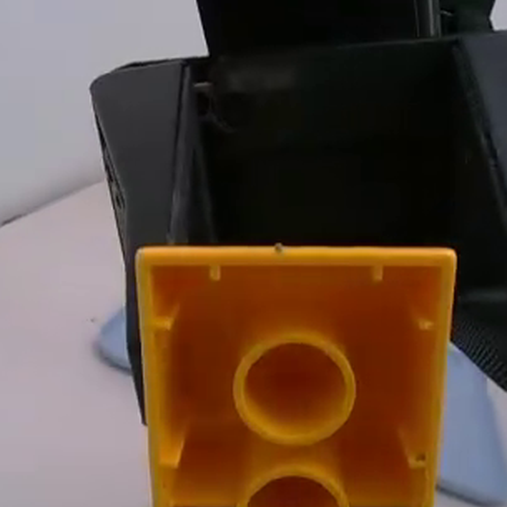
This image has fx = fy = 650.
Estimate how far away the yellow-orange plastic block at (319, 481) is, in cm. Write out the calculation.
Real size ~ 3.2 cm
Opposite edges: (152, 481), (434, 481)
Size in pixels = 434 - 152 = 282 px
Distance from the camera = focal length * real size / size in pixels = 650 * 3.2 / 282 = 7.4 cm
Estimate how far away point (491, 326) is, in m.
0.109
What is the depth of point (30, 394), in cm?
47.6
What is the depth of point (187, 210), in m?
0.108
